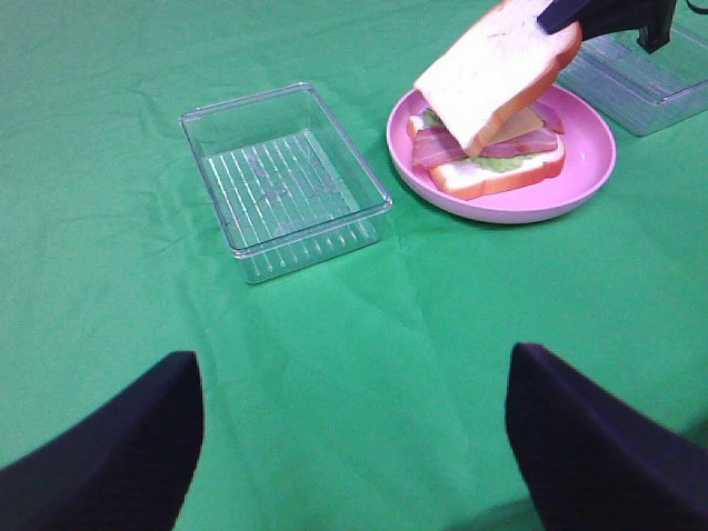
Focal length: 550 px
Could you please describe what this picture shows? A slice of bread is held by a dark gripper over an open sandwich on a plate, with clear containers nearby on a green surface.
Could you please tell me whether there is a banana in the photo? No, there is no banana in the photo.
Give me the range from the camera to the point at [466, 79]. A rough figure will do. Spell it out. Forty-seven centimetres
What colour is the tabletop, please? Green
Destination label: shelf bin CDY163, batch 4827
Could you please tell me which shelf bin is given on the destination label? The shelf bin on the label is CDY163.
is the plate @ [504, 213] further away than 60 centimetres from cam Nope
